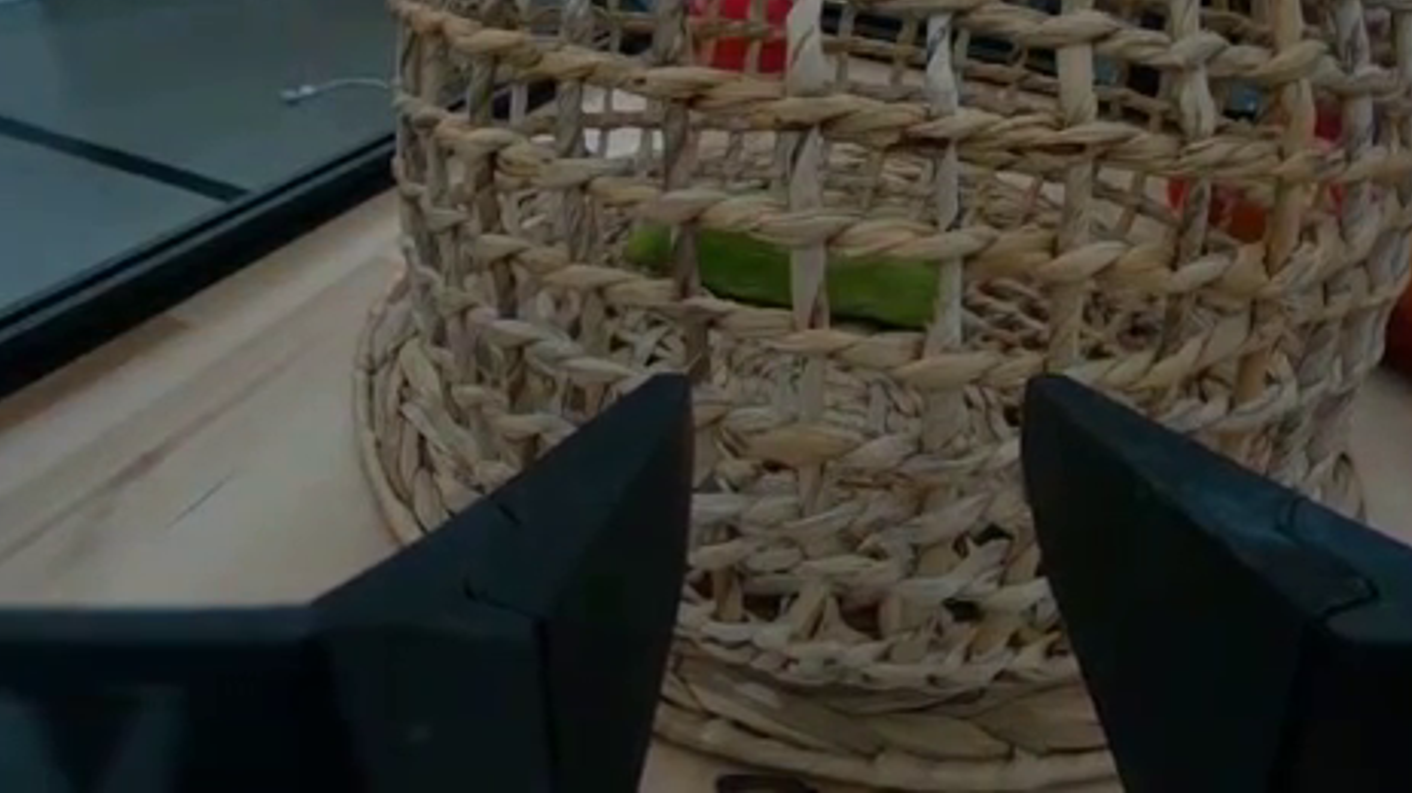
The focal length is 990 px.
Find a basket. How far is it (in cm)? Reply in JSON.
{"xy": [1068, 169], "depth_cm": 19.5}
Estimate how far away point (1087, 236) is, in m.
0.20
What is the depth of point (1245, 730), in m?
0.07
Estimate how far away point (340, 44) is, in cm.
330.4
